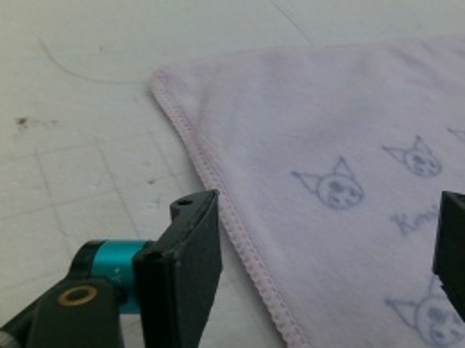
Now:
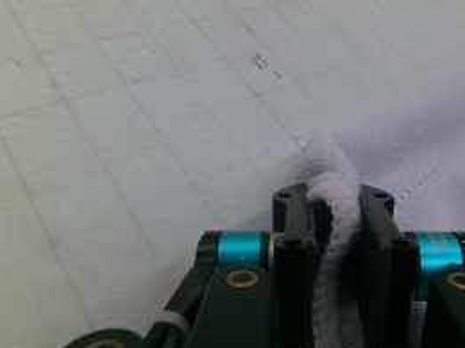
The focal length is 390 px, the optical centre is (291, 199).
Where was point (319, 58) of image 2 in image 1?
hidden
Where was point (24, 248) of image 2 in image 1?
out of view
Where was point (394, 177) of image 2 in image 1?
out of view
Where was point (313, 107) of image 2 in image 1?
hidden
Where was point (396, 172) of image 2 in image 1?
out of view
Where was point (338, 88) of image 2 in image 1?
out of view
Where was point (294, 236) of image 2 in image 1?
on the gripper
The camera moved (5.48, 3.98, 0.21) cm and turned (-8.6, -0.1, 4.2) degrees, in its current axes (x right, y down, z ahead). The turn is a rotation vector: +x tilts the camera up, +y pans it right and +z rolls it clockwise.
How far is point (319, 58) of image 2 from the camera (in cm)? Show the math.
Same point in image 1: hidden, so can't triangulate
Depth by eye ≈ 16.5 cm
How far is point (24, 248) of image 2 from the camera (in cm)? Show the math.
Same point in image 1: out of view, so can't triangulate
Depth by eye ≈ 9.6 cm
